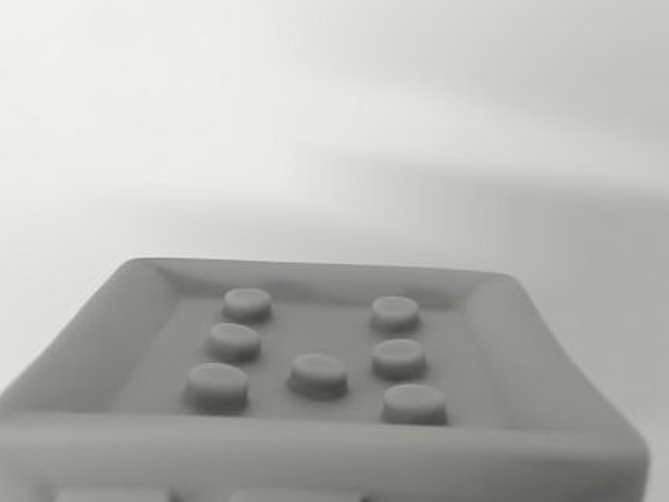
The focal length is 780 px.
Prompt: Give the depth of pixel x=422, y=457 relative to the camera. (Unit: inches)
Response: Pixel x=422, y=457 sits about 2.7 inches away.

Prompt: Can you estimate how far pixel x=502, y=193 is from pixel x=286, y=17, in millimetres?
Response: Somewhere around 81 millimetres.

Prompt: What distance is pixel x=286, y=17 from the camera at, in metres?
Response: Somewhere near 0.224 metres.

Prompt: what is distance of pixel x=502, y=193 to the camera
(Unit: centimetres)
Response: Depth: 23.6 centimetres.

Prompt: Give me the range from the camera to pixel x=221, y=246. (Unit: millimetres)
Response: Estimated at 238 millimetres.

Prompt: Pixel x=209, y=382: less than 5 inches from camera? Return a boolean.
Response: True

